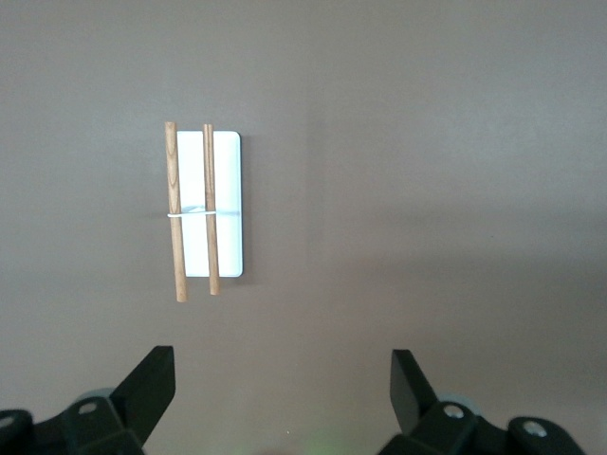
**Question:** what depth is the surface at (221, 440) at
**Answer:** Looking through the camera, the surface at (221, 440) is about 68.1 cm away.

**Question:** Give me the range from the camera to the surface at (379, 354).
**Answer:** From where the picture was taken, the surface at (379, 354) is about 65.4 cm away.

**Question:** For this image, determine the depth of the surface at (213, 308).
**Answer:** From the lens, the surface at (213, 308) is about 64.0 cm away.

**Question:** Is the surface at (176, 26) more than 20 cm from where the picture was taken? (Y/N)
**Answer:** Y.

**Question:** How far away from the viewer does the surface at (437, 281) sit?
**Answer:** The photo places the surface at (437, 281) at a depth of 63.2 cm.

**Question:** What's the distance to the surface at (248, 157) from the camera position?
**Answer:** The surface at (248, 157) sits 59.8 cm from the camera.

